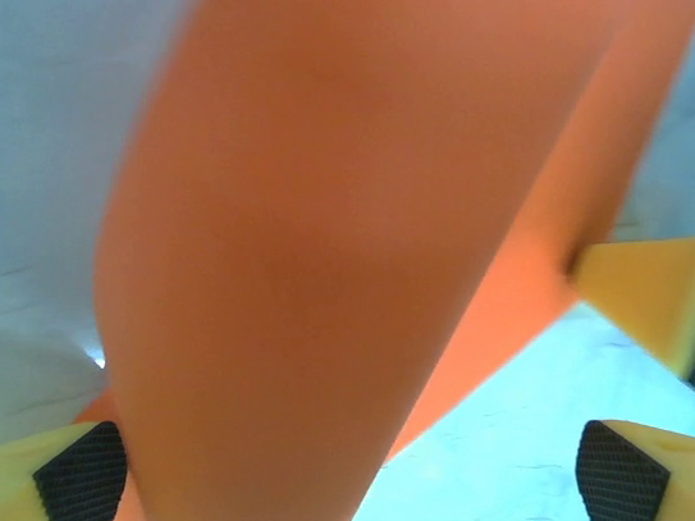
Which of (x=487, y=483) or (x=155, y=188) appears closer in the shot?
(x=155, y=188)

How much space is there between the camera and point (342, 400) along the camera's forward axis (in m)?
0.119

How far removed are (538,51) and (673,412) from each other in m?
0.189

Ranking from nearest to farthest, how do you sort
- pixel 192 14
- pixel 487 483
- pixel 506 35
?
pixel 192 14 → pixel 506 35 → pixel 487 483

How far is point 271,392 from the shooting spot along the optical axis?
0.358 feet

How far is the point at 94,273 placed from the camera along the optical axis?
0.289ft

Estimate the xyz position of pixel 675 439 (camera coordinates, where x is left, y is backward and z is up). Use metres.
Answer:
(-0.052, -0.079, -0.028)

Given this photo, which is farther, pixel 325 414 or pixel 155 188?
pixel 325 414

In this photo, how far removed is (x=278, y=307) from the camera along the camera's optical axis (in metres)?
0.103

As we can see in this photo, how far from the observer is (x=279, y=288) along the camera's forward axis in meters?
0.102

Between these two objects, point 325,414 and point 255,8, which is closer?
point 255,8

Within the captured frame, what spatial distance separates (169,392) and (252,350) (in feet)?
0.060

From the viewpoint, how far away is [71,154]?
8.0cm

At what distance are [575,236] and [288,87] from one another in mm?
99

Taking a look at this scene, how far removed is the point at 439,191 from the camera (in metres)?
0.116

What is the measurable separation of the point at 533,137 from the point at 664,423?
0.173m

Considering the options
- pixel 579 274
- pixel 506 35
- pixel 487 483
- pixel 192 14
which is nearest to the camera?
pixel 192 14

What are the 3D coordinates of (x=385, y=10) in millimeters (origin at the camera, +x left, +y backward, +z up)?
(-7, -94, 47)

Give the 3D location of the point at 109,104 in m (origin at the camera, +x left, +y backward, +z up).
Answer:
(0.039, -0.081, 0.025)

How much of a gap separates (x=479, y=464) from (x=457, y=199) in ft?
0.309

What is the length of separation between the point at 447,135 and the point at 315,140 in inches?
1.30

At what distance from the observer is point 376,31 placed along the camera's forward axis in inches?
3.73

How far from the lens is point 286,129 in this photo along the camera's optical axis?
93mm
